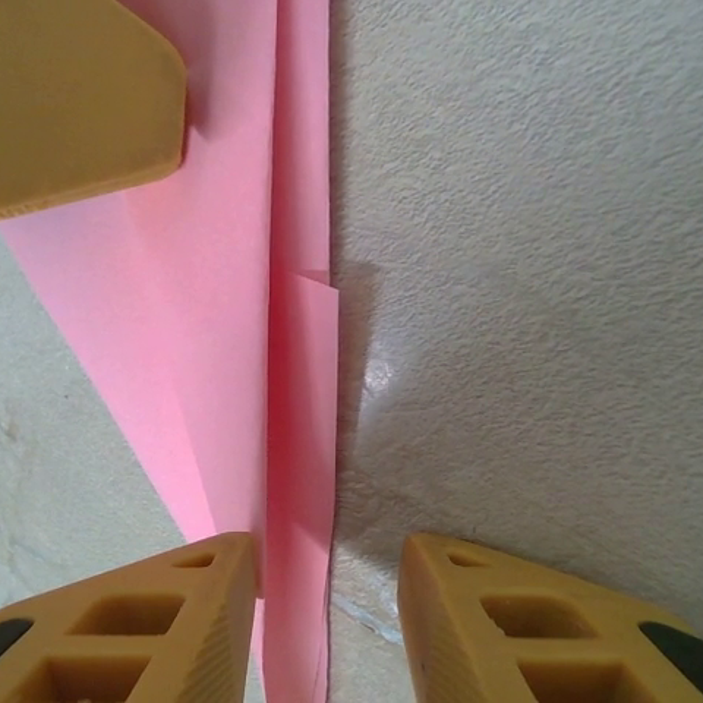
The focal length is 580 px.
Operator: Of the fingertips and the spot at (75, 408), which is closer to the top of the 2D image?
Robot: the spot at (75, 408)
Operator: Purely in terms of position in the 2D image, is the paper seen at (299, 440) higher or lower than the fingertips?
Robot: higher
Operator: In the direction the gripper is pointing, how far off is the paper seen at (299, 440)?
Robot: 1 cm
